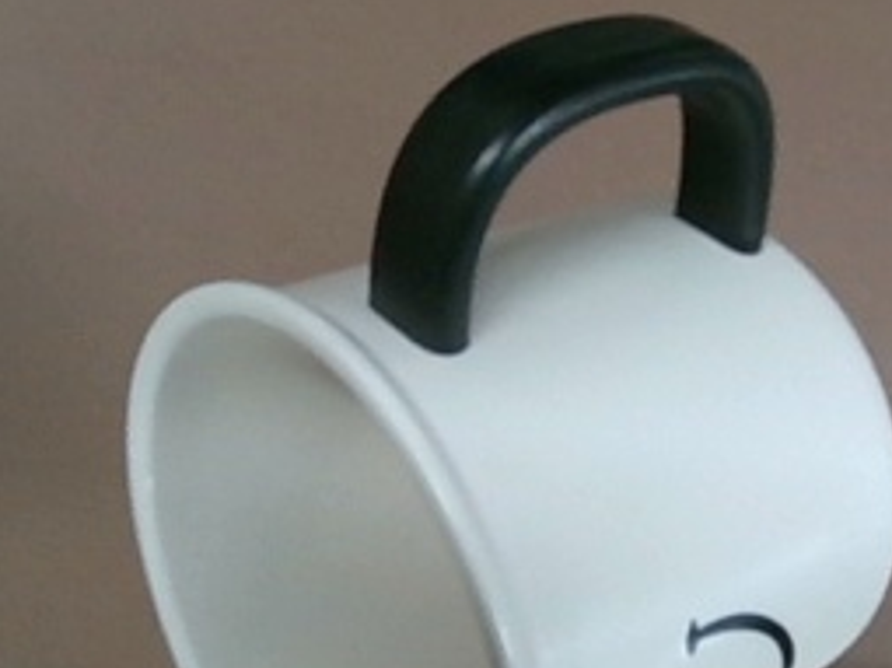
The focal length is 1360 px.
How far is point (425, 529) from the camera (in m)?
0.217
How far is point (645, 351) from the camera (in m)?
0.166
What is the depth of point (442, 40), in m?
0.459
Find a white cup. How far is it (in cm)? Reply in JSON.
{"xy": [617, 508], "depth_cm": 15.4}
